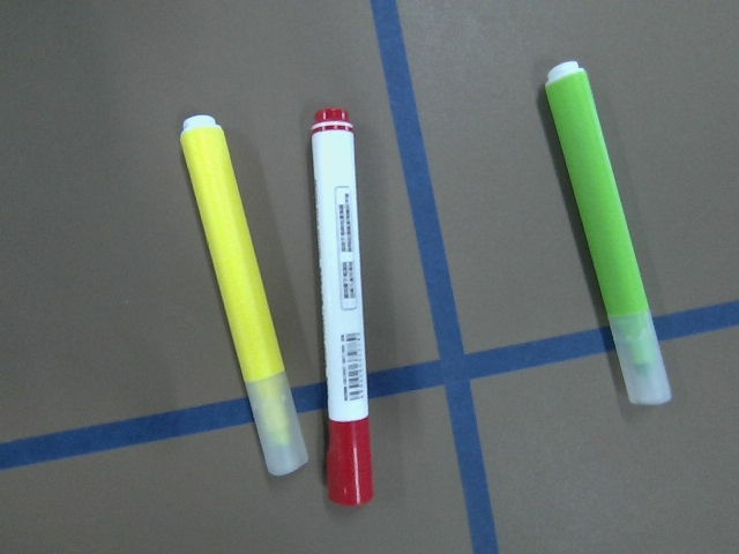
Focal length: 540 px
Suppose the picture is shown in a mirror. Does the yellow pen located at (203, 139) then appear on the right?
Yes.
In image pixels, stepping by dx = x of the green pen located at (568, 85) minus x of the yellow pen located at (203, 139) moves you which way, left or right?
Right.
